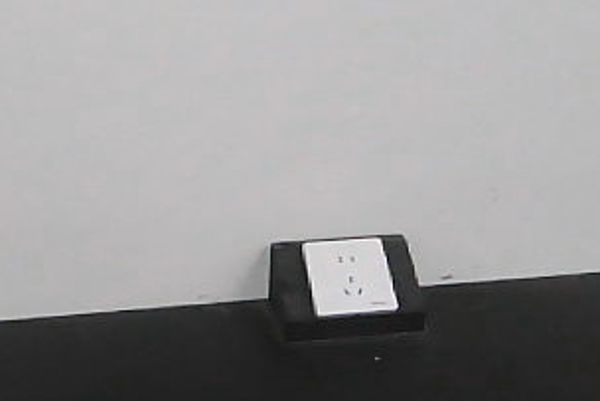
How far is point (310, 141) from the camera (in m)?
0.99
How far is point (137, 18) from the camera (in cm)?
90.7
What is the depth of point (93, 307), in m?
1.02
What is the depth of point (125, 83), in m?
0.93
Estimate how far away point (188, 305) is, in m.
1.04
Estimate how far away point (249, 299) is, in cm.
105.2
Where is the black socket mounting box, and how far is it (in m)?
(340, 287), 0.984 m
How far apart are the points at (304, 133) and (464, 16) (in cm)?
19.4
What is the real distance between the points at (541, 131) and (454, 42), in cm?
14.6
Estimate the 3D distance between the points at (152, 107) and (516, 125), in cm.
38.0
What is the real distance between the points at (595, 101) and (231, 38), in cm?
40.0
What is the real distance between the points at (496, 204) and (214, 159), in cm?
31.3
